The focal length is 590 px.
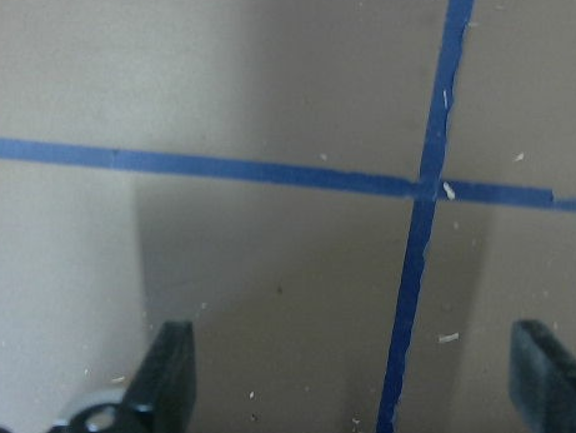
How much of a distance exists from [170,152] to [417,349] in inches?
6.06

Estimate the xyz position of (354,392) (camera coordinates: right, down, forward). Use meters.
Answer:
(0.034, 0.091, 0.306)

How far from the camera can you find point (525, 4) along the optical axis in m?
0.222

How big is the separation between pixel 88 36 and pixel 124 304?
0.131 m

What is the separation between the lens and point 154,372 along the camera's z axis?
0.123 metres

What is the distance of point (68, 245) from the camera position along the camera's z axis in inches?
11.34

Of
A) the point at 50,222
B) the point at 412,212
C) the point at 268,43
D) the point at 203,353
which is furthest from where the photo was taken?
the point at 203,353

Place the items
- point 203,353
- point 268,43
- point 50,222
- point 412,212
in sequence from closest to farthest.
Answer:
point 268,43 < point 412,212 < point 50,222 < point 203,353

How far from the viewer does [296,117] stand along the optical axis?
25.0 cm

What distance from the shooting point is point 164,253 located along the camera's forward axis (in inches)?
11.20

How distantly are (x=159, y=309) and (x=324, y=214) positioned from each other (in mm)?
98

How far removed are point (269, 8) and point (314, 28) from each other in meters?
0.020

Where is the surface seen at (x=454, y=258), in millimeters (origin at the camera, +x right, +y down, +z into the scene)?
(77, 19, 270)

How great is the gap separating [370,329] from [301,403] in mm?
59

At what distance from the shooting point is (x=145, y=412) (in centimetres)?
11.1

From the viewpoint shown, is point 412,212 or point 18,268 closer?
point 412,212

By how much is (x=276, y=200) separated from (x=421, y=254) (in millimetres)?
72

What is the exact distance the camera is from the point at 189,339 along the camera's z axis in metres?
0.151

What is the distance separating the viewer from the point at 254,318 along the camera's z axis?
0.965 feet

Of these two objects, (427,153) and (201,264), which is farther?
(201,264)

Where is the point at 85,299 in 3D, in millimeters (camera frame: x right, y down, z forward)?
(-101, 41, 300)

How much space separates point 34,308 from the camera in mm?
305

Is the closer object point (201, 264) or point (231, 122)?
point (231, 122)
